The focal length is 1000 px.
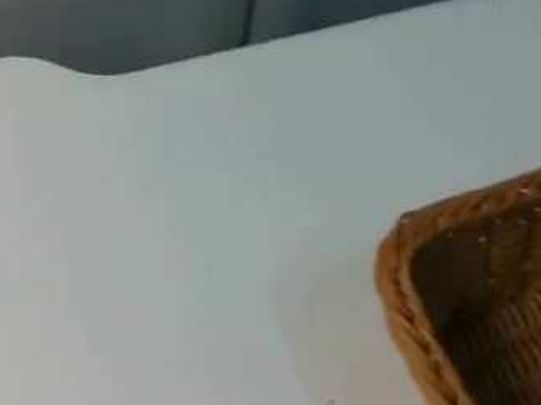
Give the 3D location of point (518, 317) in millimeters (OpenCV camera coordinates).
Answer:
(120, 56, 485)

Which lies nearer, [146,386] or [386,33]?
[146,386]

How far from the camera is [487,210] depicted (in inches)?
17.72

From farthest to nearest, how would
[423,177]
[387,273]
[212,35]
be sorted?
[212,35]
[423,177]
[387,273]

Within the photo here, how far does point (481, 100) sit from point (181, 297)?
215mm

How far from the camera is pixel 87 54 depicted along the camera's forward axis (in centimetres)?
62.9

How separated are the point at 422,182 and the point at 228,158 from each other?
0.105 metres

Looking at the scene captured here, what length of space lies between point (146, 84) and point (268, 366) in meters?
0.185

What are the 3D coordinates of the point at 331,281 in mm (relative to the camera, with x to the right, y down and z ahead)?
(31, 39, 496)

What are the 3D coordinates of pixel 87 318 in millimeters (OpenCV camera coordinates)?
(-86, 55, 474)

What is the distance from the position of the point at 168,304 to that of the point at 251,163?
9.7 cm

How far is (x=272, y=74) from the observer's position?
0.574 meters

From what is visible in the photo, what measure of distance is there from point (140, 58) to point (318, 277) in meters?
0.224

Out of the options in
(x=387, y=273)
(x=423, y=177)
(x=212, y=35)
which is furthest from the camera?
(x=212, y=35)

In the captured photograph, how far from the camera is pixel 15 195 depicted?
0.512 m

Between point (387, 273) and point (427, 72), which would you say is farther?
point (427, 72)

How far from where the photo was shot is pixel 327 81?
0.575m

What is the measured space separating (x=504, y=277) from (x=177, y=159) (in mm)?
179

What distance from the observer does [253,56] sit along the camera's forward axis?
1.907ft

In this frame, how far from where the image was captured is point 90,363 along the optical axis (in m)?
0.460

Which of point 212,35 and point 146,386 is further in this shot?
point 212,35

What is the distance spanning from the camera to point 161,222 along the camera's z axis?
0.510m

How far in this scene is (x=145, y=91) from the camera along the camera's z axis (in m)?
0.559
